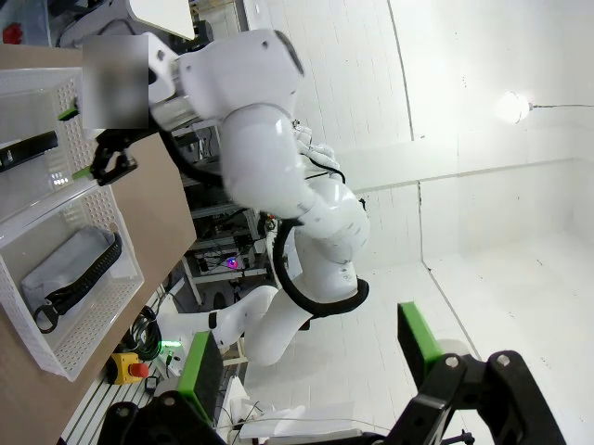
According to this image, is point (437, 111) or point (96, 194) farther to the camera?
point (437, 111)

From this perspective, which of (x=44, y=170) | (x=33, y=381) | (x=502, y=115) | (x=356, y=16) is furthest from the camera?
(x=502, y=115)

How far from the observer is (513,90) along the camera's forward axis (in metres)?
2.89

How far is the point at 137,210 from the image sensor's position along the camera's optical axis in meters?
0.75

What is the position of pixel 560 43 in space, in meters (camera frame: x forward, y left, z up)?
(2.580, -3.008, 2.127)

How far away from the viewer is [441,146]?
320.1 centimetres

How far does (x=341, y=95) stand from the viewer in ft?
10.12

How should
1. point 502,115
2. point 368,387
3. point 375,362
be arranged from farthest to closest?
point 502,115, point 375,362, point 368,387

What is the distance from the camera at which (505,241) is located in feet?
11.60

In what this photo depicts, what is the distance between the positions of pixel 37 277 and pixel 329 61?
10.323ft

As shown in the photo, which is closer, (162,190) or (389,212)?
(162,190)

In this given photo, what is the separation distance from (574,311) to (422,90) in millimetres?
2552

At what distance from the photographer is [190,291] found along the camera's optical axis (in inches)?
113.88

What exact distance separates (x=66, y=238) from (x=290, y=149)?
42.4 centimetres

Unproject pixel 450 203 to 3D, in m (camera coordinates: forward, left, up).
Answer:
(3.419, -1.655, 0.265)

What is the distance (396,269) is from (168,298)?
10.172ft

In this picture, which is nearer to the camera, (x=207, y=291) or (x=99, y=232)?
(x=99, y=232)

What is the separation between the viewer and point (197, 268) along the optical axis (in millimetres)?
3039

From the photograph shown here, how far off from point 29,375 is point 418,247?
3.72 m

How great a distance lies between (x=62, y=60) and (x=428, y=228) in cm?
361.3

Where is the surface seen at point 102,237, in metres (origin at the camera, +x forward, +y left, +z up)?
(0.536, 0.352, -0.018)

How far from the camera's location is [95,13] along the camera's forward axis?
5.216 feet

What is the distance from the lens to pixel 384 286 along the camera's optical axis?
345.9cm
